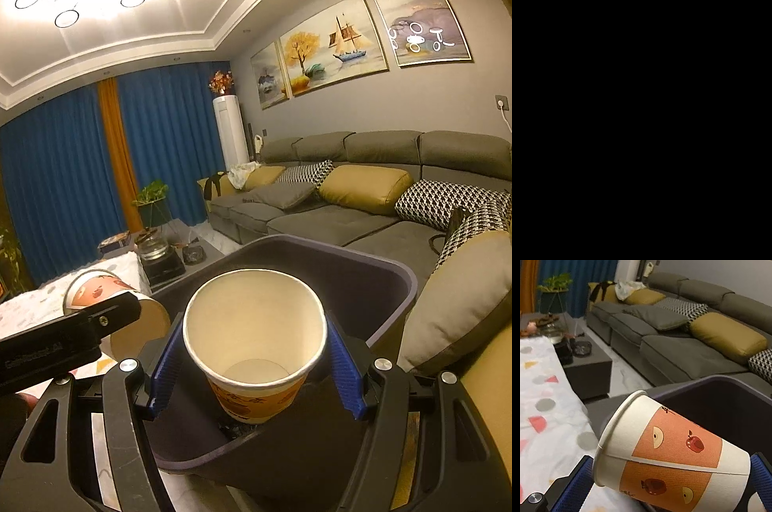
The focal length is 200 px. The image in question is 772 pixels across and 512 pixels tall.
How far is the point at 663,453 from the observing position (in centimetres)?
9.4

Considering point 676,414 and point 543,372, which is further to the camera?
point 543,372

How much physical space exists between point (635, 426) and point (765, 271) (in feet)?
6.84

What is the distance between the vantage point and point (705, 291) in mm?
1853

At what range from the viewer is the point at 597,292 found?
7.789 ft

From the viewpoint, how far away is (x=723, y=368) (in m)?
1.24

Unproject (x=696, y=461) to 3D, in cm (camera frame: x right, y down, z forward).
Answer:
(2.5, 3.8, 9.3)

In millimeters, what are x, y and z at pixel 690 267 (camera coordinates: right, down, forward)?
(511, -1544, 2210)

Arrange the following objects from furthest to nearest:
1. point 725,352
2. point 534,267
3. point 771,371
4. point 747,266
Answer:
point 534,267
point 747,266
point 725,352
point 771,371

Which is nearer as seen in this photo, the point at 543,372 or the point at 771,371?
the point at 543,372

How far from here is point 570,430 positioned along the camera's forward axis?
0.24 m

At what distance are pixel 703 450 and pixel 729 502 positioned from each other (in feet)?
0.11

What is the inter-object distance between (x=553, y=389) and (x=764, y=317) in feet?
5.45

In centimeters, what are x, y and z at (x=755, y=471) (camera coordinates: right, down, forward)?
(6.0, 4.7, 9.1)

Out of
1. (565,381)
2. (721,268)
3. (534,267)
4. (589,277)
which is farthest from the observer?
(589,277)

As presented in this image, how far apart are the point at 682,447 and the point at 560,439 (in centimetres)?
18.5

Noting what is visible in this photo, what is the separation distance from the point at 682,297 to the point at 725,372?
4.400 feet

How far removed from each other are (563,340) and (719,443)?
909 mm

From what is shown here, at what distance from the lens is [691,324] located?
169.0cm

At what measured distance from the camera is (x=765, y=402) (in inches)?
10.01

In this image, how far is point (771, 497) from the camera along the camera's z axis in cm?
6.9

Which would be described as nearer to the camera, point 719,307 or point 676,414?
point 676,414

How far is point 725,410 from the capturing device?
31.1cm
